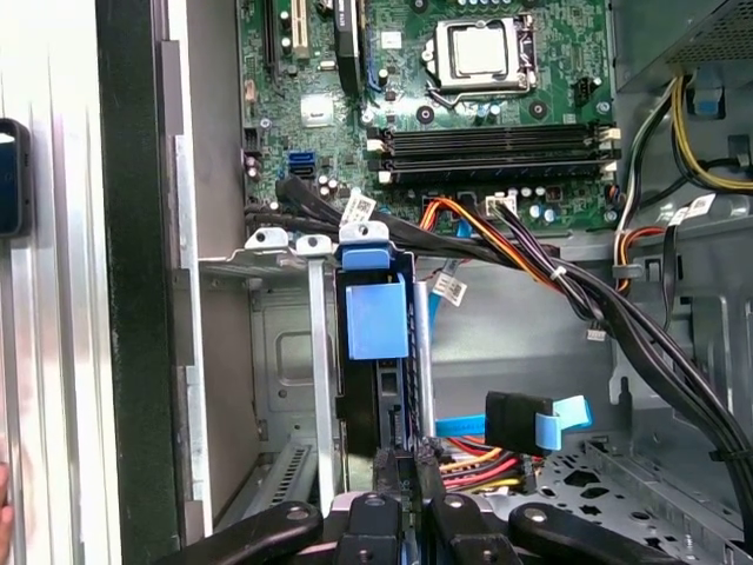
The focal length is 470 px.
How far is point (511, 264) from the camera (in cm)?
25.6
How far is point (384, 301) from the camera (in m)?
0.17
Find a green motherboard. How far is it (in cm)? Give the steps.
Location: (297, 102)
Opposite edges: (244, 116), (611, 116)
Size in pixels = 611 - 244 = 367 px
Actual size ≈ 24.3 cm
Depth = focal length × actual size / size in pixels = 470 × 24.3 / 367 = 31.1 cm
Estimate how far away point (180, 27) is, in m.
0.15
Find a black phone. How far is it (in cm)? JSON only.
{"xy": [14, 135], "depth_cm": 30.8}
